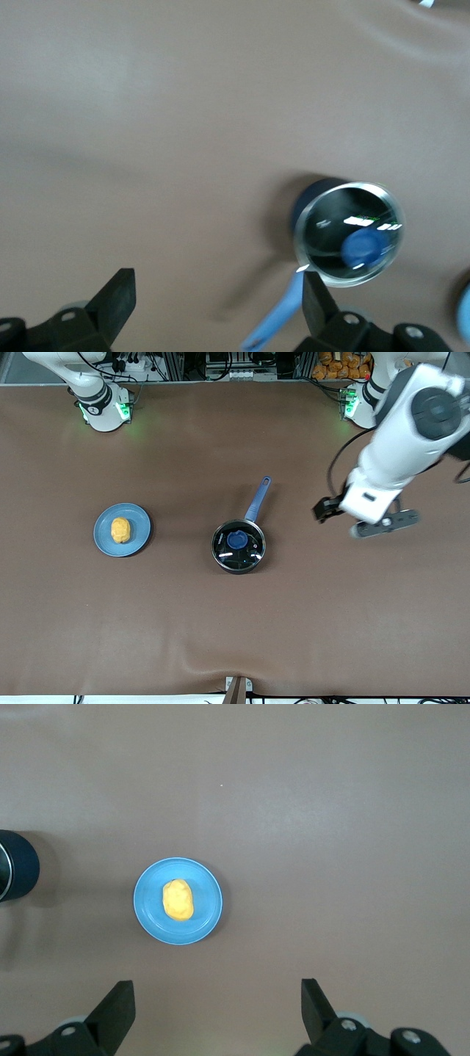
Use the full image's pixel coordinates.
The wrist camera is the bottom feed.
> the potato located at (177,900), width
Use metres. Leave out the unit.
0.061
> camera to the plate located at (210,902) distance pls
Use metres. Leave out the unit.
0.634
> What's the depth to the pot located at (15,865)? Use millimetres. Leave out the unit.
572
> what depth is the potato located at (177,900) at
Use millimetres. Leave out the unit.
592
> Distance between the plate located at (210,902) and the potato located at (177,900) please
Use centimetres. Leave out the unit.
7.6
